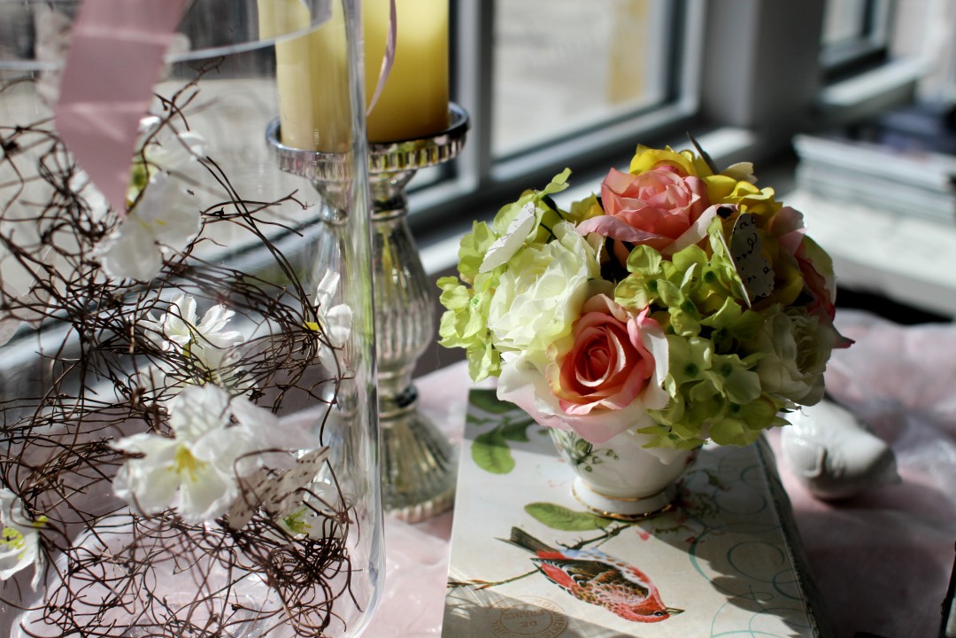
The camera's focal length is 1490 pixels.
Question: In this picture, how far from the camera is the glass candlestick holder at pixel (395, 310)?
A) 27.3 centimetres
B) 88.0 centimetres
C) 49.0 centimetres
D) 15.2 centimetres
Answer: B

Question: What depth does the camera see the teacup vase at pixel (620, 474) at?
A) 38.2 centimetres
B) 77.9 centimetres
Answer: B

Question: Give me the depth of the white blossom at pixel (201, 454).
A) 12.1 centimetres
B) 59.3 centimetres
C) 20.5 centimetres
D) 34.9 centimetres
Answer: B

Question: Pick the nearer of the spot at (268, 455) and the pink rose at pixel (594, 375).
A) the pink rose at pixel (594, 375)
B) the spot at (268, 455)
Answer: B

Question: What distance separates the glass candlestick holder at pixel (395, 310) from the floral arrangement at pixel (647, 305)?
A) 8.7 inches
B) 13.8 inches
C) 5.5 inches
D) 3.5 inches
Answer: A

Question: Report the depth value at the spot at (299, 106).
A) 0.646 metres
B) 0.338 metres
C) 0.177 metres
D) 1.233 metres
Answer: A

